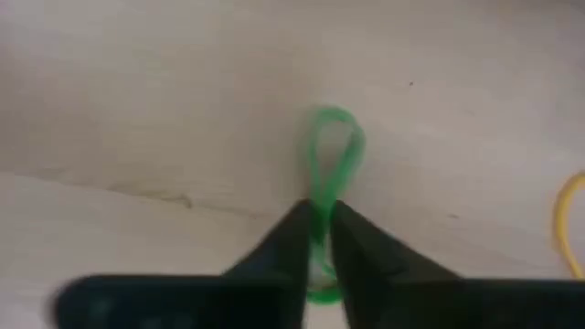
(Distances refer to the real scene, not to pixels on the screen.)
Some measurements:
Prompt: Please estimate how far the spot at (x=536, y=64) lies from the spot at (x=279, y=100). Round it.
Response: 0.09 m

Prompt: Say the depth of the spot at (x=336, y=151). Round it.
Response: 0.10 m

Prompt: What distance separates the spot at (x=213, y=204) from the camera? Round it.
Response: 0.10 m

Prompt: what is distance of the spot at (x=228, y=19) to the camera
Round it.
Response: 0.09 m

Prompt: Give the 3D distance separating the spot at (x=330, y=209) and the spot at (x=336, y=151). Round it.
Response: 0.02 m

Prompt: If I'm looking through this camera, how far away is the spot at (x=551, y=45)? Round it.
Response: 0.10 m

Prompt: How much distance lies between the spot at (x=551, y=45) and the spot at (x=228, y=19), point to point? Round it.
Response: 0.11 m

